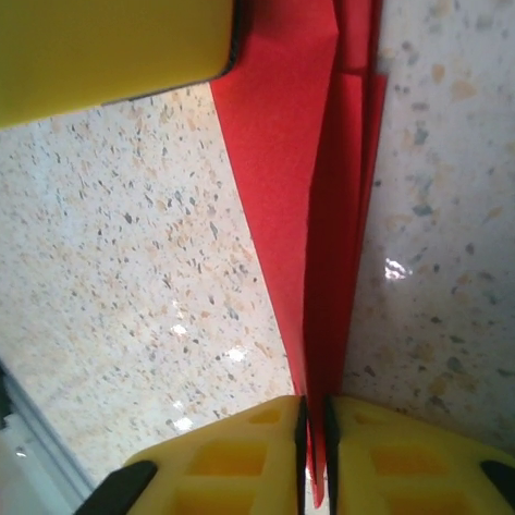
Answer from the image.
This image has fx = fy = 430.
By how much, and which way, is the paper at pixel [299, 103] off to the side of the gripper? Answer in centimeters.
Answer:
Left: 0.3 centimetres.
Ignoring left-right and up-down, how far ahead of the fingers along the tool axis is the paper at pixel [299, 103]? Answer in centimeters.
Answer:
1.2 centimetres.
